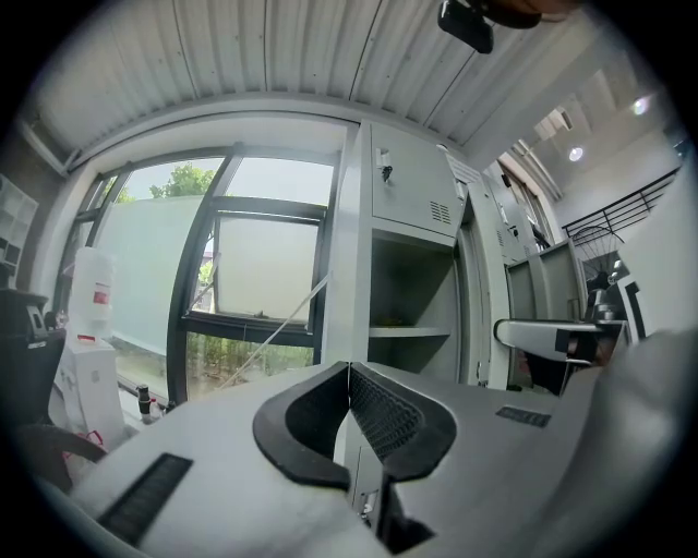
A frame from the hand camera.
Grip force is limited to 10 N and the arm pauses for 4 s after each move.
(1) Depth check: is the shelf @ (410, 331) in front of the vent @ (441, 210) from the camera's point of view? (yes/no)
Solution: Yes
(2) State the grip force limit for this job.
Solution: 10 N
(3) Need to know the nearer one: the spot at pixel (319, 258) or the spot at pixel (496, 327).
Solution: The spot at pixel (496, 327)
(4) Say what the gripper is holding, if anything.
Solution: The gripper doesn't appear to be holding anything.
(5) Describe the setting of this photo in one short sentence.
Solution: It is an indoor room with large windows, metal cabinets and a corrugated ceiling.
(6) which one is more distant the grey locker @ (411, 196) or the spot at pixel (256, 311)
Solution: The spot at pixel (256, 311)
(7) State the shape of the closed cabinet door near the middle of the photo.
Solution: Roughly rectangular
(8) What's the camera depth reading for the key @ (385, 170)? Roughly is fine.
Solution: 37 centimeters
